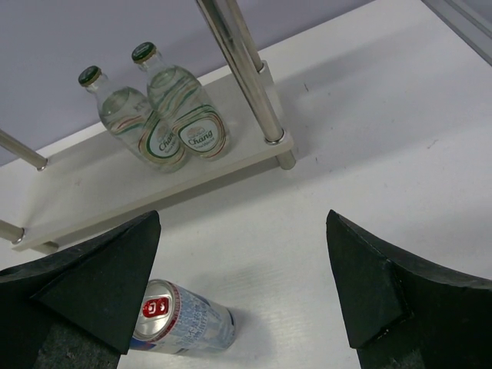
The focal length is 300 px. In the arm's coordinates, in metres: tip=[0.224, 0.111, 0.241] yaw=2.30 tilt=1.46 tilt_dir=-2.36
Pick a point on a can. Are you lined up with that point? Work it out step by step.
Can: at (178, 322)
Spot straight below the gripper: (330, 308)
Gap right in the picture ≈ -0.110 m
Gap up in the picture ≈ -0.026 m
Picture right, in the arm's axes = (cos(yaw), sin(yaw)) = (cos(2.30), sin(2.30)) = (-0.666, 0.746)
Picture up, in the arm's axes = (-sin(yaw), cos(yaw)) = (-0.746, -0.666)
Move = gap right * picture right + gap up * picture up = -0.110 * (-0.666, 0.746) + (-0.026) * (-0.746, -0.666) = (0.093, -0.065) m
Goal = tip + move = (0.224, 0.111) + (0.093, -0.065) = (0.317, 0.046) m
Distance to move = sqrt(0.093^2 + (-0.065)^2) = 0.113 m
Lined up (within 0.02 m)? 0.113 >= 0.02, so no
